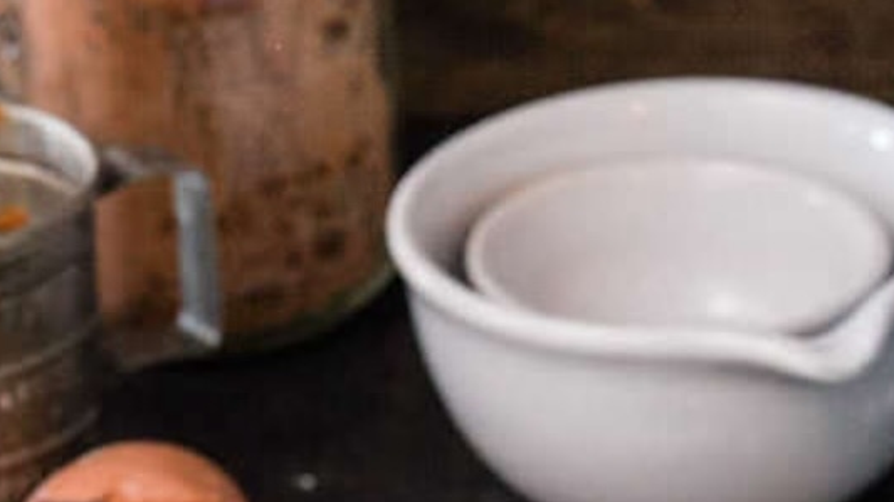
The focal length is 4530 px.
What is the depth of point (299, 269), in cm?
85.4
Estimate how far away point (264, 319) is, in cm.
86.0
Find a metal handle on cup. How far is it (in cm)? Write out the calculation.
Position in the image: (190, 257)
Endpoints: (160, 155), (187, 355)
Size in the image = √((187 − 160)² + (355 − 155)²) = 202 px
True size ≈ 3.5 cm
Depth = focal length × true size ÷ size in the image = 4530 × 3.5 ÷ 202 = 78.5 cm
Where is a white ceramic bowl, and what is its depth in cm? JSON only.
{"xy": [686, 381], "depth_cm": 76.1}
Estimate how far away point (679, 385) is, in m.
0.762
